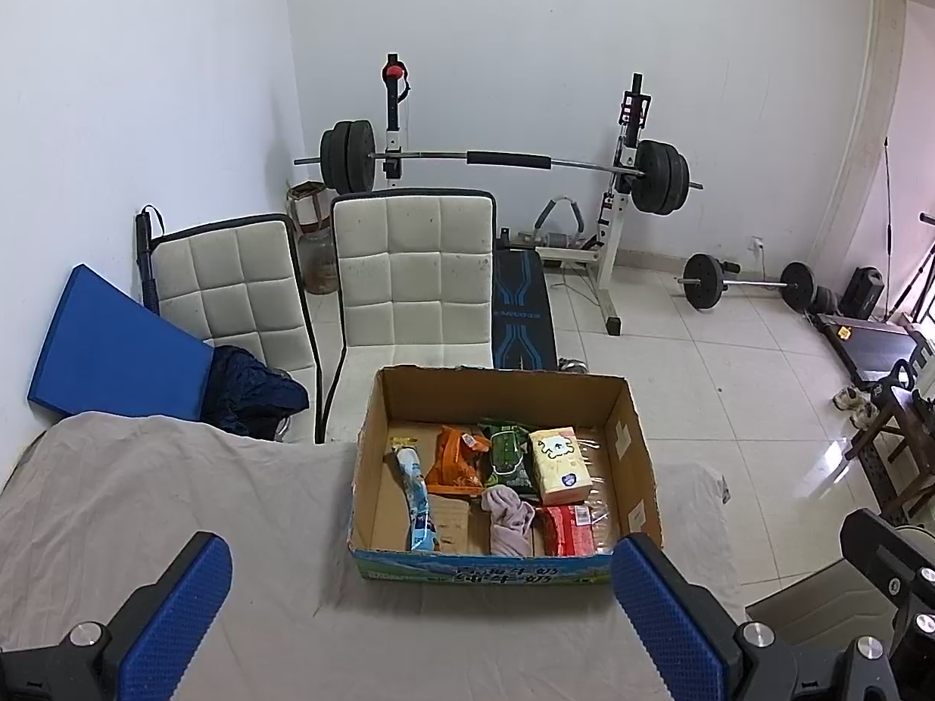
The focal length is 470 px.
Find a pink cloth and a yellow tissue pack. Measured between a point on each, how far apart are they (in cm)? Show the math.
Pink cloth: pixel (511, 517), depth ≈ 50.5 cm
Yellow tissue pack: pixel (560, 468), depth ≈ 54.8 cm
Gap across the image ≈ 8.4 cm
Depth gap = 54.8 − 50.5 = 4.3 cm
Total distance = √(gap across the image² + depth gap²) = √(8.4² + 4.3²) = 9.4 cm
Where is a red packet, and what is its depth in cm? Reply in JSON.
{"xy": [568, 528], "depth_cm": 51.0}
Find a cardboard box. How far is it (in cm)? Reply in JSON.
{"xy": [503, 468], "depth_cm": 56.2}
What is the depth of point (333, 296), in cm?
210.5
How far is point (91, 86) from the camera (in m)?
0.602
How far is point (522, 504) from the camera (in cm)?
53.0
